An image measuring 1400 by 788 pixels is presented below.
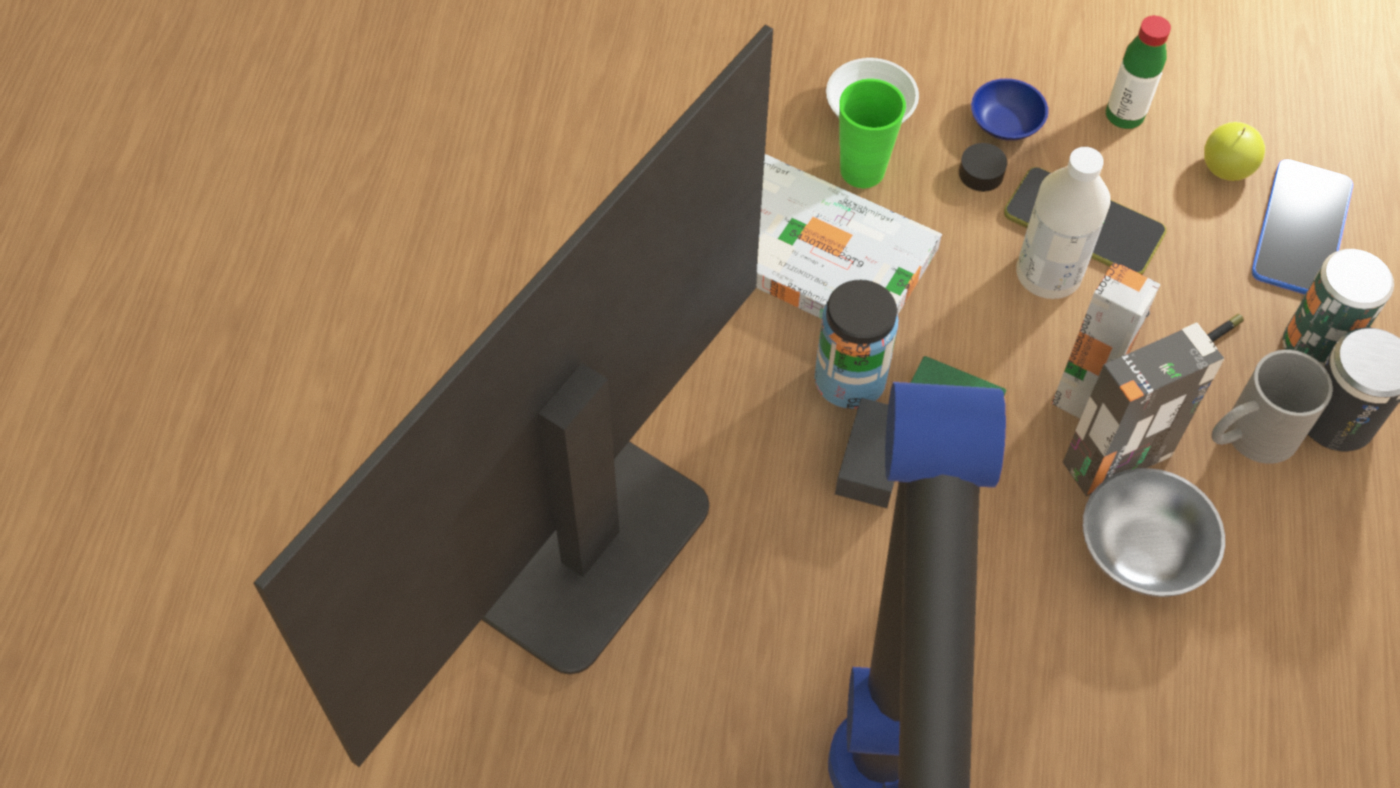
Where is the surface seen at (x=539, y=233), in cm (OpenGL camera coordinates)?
(-16.4, 16.4, -167.5)

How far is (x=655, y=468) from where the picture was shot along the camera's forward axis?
1527 millimetres

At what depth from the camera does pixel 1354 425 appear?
1507 mm

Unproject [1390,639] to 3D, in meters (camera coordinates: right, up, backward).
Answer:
(0.614, -0.218, -1.457)

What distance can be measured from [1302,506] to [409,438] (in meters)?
0.876

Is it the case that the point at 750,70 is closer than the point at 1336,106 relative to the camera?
Yes

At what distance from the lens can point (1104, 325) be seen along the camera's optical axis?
144.0 cm

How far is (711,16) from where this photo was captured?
1.829 m

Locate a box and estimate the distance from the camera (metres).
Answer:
(1104,333), 1.448 metres

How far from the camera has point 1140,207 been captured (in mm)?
1699

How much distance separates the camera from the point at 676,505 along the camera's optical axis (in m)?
1.507

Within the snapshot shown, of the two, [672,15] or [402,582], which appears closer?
[402,582]

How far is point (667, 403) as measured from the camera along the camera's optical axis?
157.4 cm

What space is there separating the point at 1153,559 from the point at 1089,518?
70mm

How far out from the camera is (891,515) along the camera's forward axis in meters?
1.515

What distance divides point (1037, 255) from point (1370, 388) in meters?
0.328

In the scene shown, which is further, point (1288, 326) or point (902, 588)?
point (1288, 326)

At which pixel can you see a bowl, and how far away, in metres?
(1009, 109), 1.759 metres

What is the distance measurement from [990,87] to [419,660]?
88.3cm
